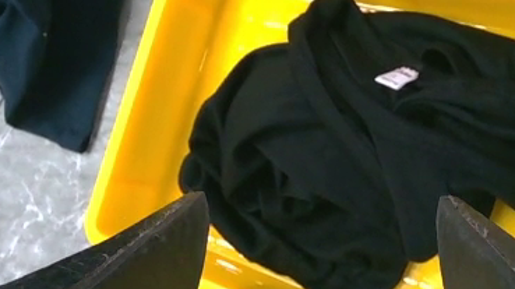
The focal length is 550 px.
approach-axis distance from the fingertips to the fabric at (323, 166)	13 centimeters
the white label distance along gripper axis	17 centimeters
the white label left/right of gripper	right
